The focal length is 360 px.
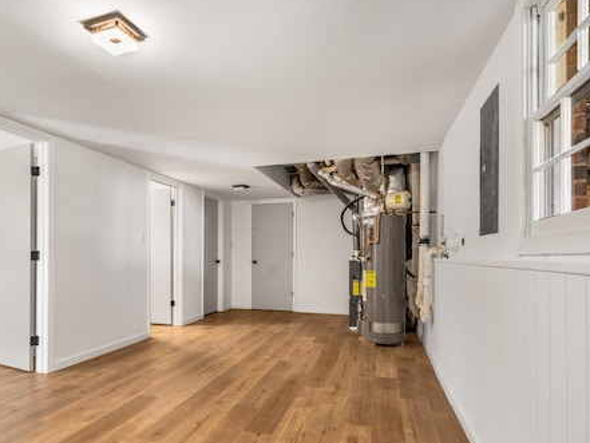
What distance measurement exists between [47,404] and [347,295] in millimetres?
4799

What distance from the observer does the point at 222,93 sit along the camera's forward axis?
2372 mm

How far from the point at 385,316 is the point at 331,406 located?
1.93 m

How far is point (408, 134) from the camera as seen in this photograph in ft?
11.3

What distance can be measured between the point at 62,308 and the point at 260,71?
8.98ft

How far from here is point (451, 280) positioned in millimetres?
2734

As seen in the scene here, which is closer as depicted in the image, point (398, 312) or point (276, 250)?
point (398, 312)

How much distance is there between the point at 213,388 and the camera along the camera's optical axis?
8.92 feet

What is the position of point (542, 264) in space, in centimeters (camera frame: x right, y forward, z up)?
(78, 126, -14)

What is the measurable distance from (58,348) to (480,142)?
12.2ft

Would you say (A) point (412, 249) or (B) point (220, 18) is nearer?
(B) point (220, 18)

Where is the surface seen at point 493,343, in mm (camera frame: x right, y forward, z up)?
(913, 1789, -578)

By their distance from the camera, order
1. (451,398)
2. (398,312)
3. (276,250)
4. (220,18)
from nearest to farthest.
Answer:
(220,18) → (451,398) → (398,312) → (276,250)

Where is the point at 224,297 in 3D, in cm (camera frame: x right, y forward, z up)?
(-138, 671, -147)

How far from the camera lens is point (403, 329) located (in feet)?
14.1

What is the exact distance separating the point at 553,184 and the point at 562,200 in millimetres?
116

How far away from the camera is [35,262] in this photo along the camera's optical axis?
299cm

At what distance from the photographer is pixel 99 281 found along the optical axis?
3.58 meters

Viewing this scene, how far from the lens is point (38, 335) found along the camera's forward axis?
2939 mm

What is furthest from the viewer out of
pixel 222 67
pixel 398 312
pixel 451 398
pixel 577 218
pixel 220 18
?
pixel 398 312

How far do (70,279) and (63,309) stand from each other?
0.29m

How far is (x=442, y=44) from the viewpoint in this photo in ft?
6.50

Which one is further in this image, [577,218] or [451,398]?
[451,398]
